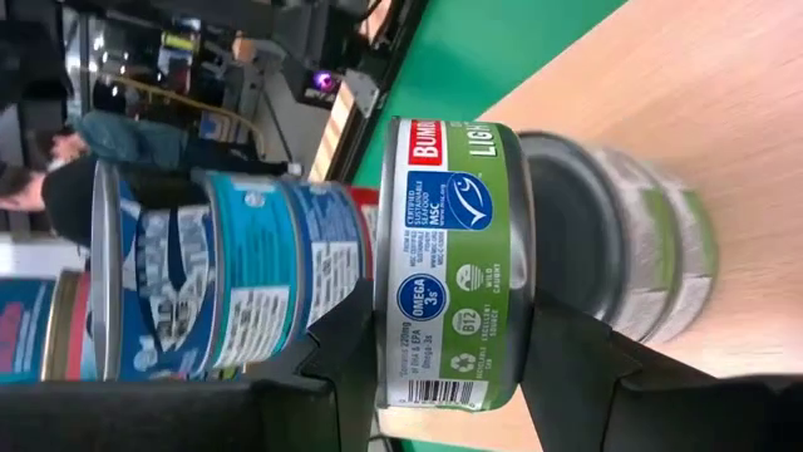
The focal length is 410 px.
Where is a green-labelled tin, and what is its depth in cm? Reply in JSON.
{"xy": [456, 230], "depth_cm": 8.5}
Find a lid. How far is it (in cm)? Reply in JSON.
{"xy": [581, 268], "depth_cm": 12.2}
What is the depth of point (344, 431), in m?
0.063
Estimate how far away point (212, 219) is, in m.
0.145
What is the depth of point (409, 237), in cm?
8.6
